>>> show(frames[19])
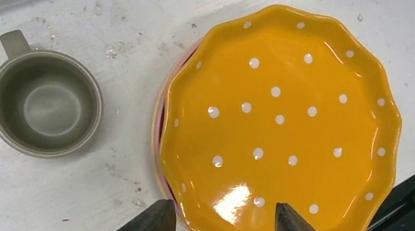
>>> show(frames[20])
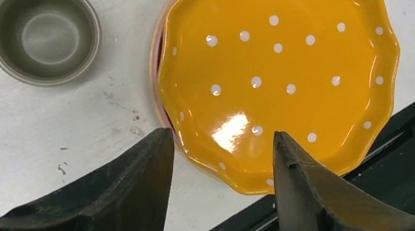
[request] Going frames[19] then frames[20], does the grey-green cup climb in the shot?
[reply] yes
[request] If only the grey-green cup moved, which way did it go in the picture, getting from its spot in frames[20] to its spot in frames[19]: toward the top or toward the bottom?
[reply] toward the bottom
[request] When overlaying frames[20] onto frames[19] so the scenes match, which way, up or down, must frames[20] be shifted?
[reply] down
